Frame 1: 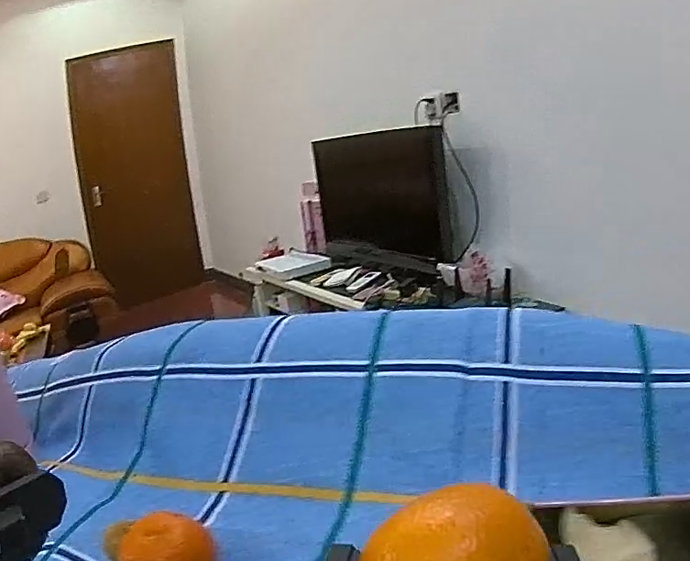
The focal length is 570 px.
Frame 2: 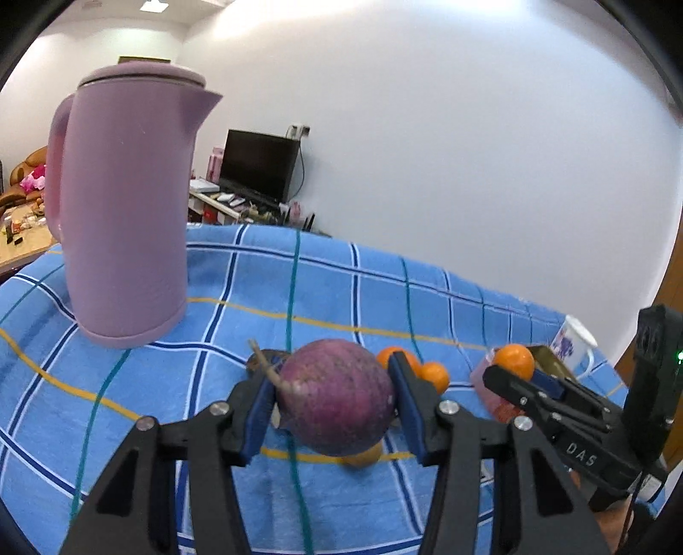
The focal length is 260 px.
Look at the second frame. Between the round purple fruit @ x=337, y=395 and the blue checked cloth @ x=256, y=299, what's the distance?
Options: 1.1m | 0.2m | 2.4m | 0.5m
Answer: 0.2m
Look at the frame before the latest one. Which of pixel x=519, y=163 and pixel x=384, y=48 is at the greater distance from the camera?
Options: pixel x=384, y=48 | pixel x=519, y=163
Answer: pixel x=384, y=48
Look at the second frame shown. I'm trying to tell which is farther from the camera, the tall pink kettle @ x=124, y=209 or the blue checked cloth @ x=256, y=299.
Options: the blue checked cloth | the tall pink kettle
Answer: the blue checked cloth
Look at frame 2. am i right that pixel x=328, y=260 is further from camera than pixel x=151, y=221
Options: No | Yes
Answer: Yes
